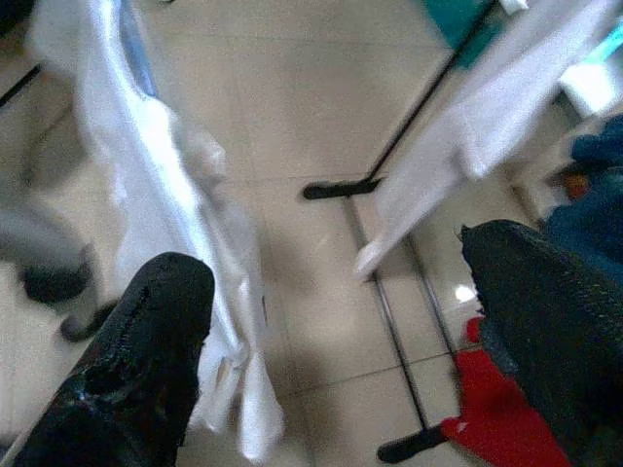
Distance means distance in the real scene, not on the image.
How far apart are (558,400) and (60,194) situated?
108.1cm

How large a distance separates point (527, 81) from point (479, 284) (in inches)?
19.05

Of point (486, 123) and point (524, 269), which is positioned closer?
point (524, 269)

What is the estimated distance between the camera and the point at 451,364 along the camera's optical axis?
101.7 cm

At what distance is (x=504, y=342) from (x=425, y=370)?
1.002m

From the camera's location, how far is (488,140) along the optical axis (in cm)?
52.8

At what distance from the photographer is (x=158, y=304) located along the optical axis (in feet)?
0.243

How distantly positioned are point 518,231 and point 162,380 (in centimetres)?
7.9

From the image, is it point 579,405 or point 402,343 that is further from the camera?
point 402,343

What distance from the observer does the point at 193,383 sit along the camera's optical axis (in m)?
0.072

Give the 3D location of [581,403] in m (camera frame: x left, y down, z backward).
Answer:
(-0.043, 0.028, -0.062)

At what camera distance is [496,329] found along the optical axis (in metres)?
0.086

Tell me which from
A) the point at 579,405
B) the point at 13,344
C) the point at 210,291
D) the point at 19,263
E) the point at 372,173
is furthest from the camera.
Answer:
the point at 372,173

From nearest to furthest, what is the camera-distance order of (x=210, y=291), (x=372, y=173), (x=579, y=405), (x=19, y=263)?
(x=579, y=405), (x=210, y=291), (x=19, y=263), (x=372, y=173)

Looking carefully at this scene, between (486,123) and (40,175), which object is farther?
(40,175)

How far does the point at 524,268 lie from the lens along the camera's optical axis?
7.9 cm

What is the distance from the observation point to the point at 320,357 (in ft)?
3.050

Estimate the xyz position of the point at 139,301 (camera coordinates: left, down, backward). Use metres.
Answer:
(0.032, 0.014, -0.073)

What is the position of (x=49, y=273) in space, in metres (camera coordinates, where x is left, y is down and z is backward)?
(0.372, 0.070, -0.555)

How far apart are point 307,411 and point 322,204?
530mm

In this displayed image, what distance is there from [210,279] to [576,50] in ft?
1.680

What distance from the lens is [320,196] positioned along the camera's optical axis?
3.583 ft

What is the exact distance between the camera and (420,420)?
0.931 metres
